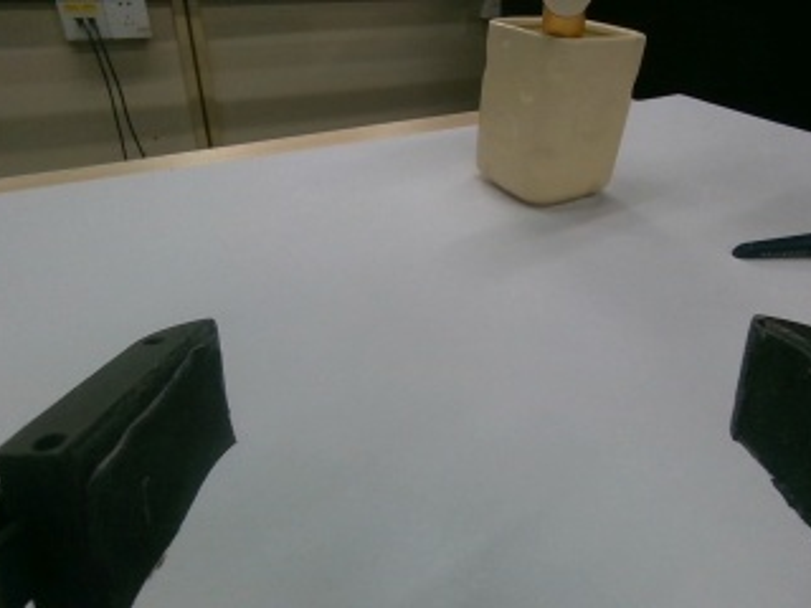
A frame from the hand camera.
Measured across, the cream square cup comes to 3.8 in.
